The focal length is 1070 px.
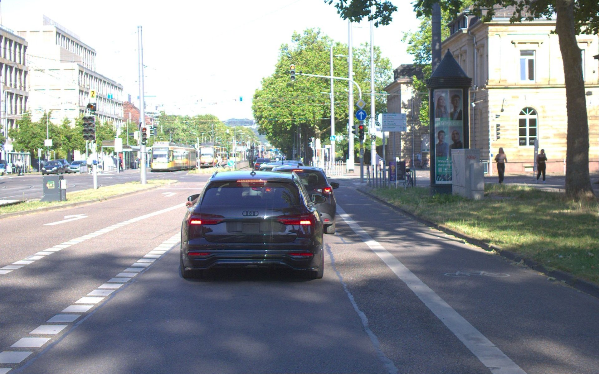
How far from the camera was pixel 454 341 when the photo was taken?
9.33 meters

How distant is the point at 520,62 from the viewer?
7213 centimetres

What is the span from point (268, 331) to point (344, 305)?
208 centimetres

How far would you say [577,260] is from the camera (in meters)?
15.2

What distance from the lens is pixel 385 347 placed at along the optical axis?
8972mm

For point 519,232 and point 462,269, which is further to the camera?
point 519,232

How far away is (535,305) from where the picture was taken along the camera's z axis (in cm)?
1172

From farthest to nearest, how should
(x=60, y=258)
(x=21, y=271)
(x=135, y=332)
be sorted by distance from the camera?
1. (x=60, y=258)
2. (x=21, y=271)
3. (x=135, y=332)

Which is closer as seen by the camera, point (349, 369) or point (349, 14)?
point (349, 369)

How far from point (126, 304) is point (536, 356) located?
16.0ft

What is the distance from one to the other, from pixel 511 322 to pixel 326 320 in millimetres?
1797

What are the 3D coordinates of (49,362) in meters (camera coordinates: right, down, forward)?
(-1.91, 1.38, 8.24)

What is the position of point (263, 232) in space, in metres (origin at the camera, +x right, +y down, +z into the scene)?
(-0.42, 0.61, 13.23)

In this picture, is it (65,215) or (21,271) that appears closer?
(21,271)

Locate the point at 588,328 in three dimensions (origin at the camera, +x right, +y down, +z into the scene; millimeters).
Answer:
(2740, 1360, 10063)

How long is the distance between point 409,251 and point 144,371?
11511mm

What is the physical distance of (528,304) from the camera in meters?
11.7

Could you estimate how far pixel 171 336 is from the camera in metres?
9.52

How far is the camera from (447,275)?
14.7m

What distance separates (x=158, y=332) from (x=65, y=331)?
2.76 feet

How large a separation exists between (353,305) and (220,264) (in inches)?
95.5

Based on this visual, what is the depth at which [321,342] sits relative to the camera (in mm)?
9223

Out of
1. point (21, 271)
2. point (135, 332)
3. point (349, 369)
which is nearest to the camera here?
point (349, 369)
